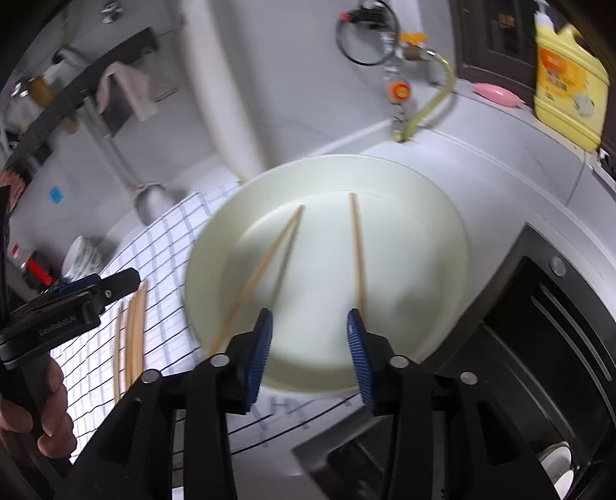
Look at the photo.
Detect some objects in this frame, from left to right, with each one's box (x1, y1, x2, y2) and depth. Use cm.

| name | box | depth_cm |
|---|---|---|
| white wire rack | [51, 178, 361, 487] | 39.5 |
| metal spatula | [83, 95, 175, 226] | 41.7 |
| wooden chopstick | [124, 293, 136, 390] | 27.2 |
| wooden chopstick | [132, 279, 148, 382] | 34.1 |
| wooden chopstick | [206, 205, 305, 358] | 23.3 |
| wooden chopstick | [349, 192, 366, 316] | 28.4 |
| yellow hose | [398, 49, 456, 142] | 38.1 |

